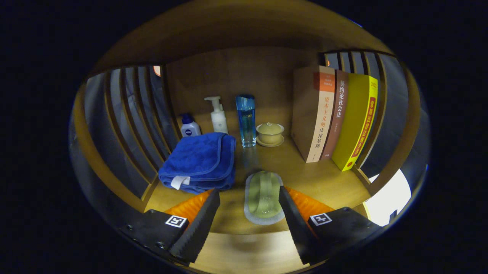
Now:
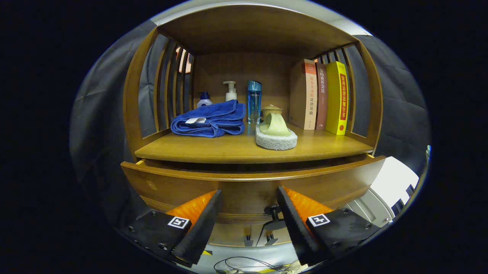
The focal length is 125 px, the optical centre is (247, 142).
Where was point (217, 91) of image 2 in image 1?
[201, 108]
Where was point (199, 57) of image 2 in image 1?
[169, 65]
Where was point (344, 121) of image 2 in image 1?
[355, 157]
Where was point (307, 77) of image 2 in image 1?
[320, 96]
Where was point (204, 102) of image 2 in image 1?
[188, 127]
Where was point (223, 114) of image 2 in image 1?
[207, 172]
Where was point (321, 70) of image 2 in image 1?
[341, 84]
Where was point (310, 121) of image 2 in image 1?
[314, 154]
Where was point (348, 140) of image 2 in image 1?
[350, 184]
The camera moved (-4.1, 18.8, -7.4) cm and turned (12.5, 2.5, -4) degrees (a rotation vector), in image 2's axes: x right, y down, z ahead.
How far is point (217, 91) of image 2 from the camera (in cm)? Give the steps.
Same point in image 1: (201, 108)
Lens distortion: too large to triangulate
Depth ~ 46.8 cm
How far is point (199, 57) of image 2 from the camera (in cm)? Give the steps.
Same point in image 1: (169, 65)
Lens distortion: too large to triangulate
Depth ~ 40.0 cm
